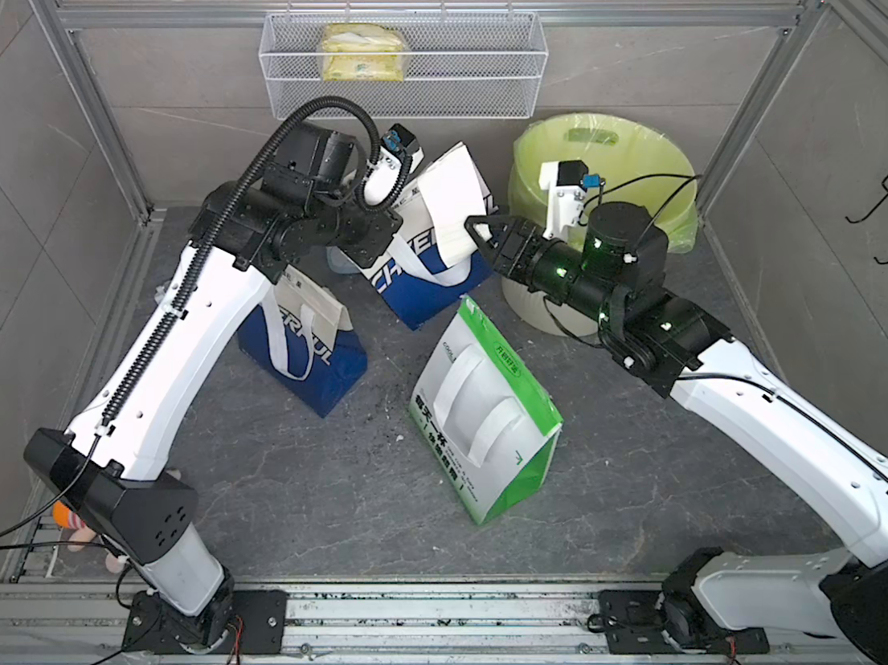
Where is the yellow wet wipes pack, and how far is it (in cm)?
(350, 52), 88.8 cm
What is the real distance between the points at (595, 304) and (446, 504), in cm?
43.1
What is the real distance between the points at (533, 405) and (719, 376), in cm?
22.4
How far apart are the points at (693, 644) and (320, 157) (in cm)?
68.8
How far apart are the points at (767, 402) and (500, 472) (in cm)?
33.9
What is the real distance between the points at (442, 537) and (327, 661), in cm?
20.8
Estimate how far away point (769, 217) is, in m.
1.064
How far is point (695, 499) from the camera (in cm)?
85.4
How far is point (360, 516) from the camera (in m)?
0.837
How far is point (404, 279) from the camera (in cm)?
76.8
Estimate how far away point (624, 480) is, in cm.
87.4
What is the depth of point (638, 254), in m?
0.509
